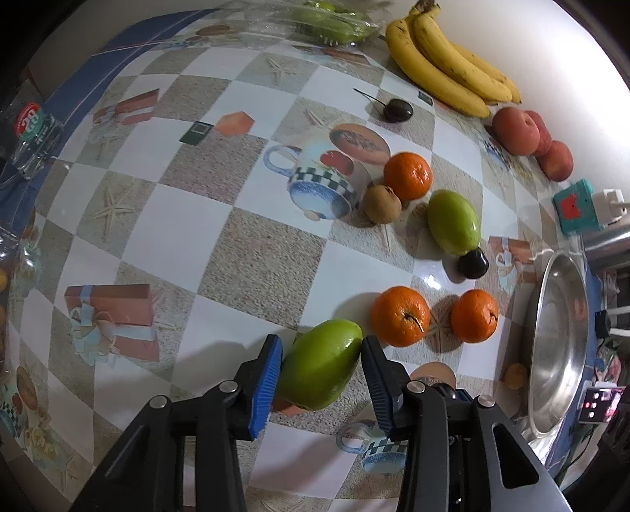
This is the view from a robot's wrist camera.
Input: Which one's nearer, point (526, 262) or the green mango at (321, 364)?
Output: The green mango at (321, 364)
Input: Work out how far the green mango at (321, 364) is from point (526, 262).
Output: 251 mm
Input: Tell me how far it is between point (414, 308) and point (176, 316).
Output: 141 mm
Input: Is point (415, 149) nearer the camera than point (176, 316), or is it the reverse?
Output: Point (176, 316)
